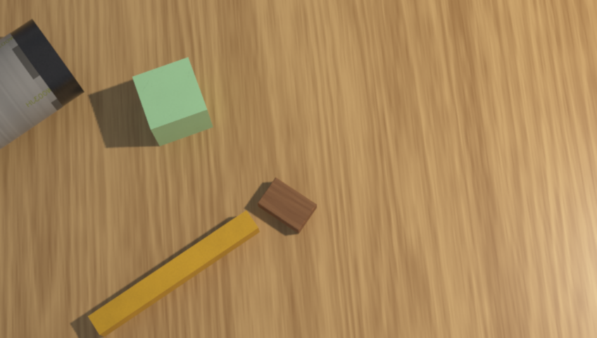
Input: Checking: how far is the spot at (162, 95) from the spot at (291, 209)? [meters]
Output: ~0.098 m.
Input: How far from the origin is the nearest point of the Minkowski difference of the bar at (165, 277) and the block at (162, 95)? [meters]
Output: ~0.058 m.
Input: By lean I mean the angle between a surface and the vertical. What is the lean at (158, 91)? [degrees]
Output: ~90 degrees.
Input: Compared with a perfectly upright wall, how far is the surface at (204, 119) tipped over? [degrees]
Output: ~0 degrees.
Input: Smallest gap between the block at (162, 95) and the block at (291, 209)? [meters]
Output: ~0.051 m.
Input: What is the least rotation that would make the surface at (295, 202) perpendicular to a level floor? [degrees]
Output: ~90 degrees.
